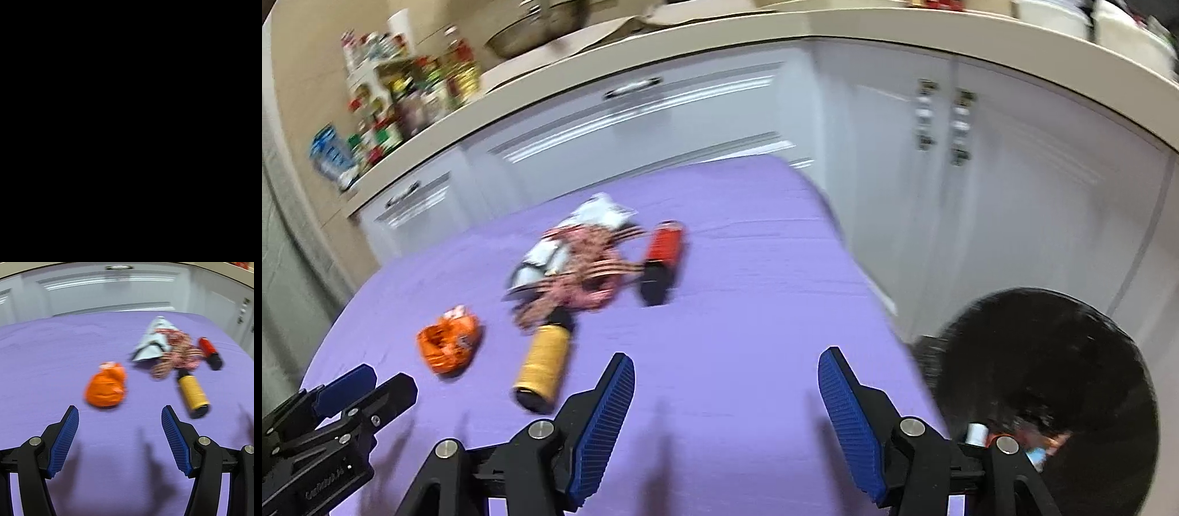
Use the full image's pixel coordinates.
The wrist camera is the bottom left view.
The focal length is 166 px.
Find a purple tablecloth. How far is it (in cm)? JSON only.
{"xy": [13, 368], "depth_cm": 23.0}
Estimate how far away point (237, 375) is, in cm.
22.7
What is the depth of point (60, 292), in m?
0.59
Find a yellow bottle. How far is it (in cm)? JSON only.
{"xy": [192, 394], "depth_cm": 17.7}
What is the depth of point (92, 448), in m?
0.15
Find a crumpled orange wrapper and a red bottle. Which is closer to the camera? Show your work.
Crumpled orange wrapper: pixel (106, 389), depth: about 16.8 cm
Red bottle: pixel (210, 352), depth: about 23.7 cm
Compare the depths: 16.8 < 23.7
Closer: crumpled orange wrapper
